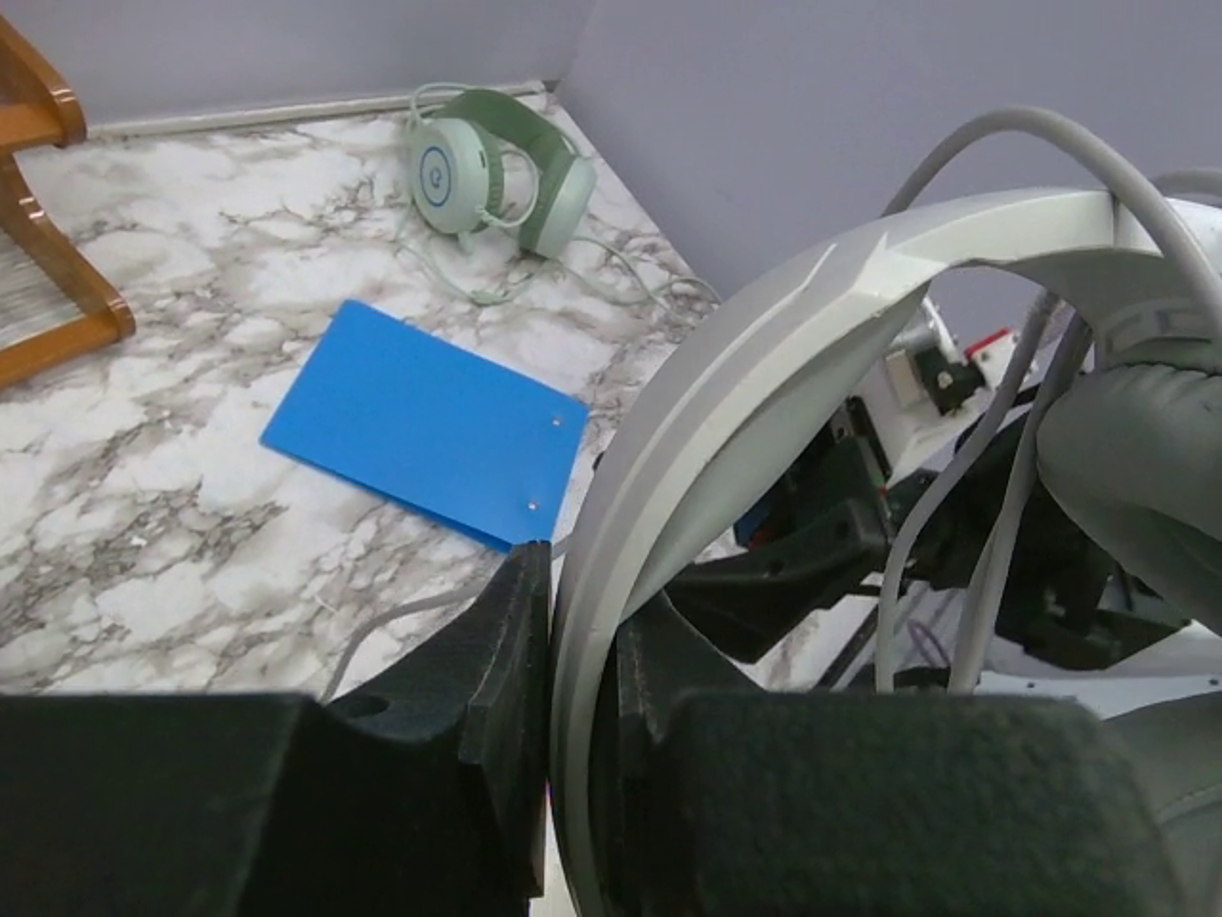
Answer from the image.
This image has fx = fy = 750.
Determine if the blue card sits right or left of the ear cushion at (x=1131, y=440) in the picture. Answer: left
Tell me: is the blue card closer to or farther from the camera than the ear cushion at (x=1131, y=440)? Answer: farther
